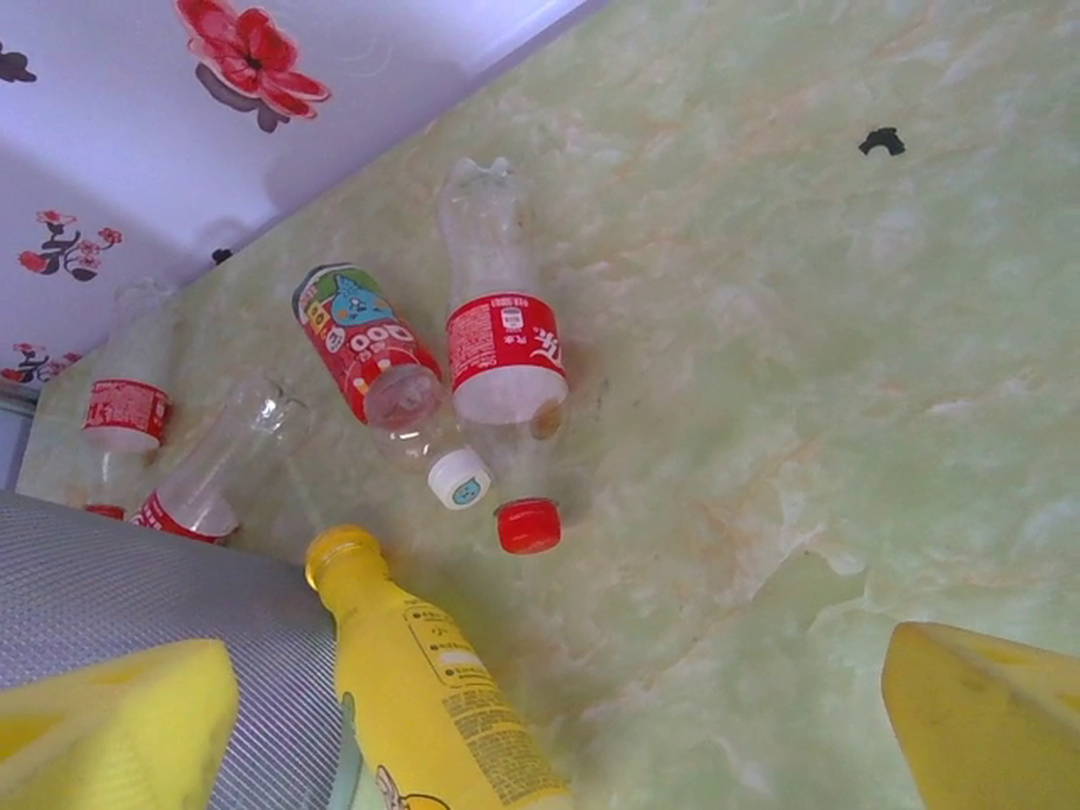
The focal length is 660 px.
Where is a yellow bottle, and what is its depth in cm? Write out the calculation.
Location: (431, 692)
Opposite edges: (357, 728), (473, 650)
Size in the image = √((473 - 357)² + (728 - 650)²) = 140 px
Physical size ≈ 6.1 cm
Distance from the camera = focal length · physical size / size in the image = 660 · 6.1 / 140 = 28.8 cm
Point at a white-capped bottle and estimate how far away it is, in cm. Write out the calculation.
Location: (372, 363)
Opposite edges: (354, 415), (433, 359)
Size in the image = √((433 - 354)² + (415 - 359)²) = 97 px
Physical size ≈ 5.8 cm
Distance from the camera = focal length · physical size / size in the image = 660 · 5.8 / 97 = 39.5 cm
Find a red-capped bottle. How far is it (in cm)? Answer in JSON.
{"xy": [502, 346], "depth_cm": 33.5}
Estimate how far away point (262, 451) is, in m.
0.471
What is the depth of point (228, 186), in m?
0.602
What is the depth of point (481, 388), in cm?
33.8
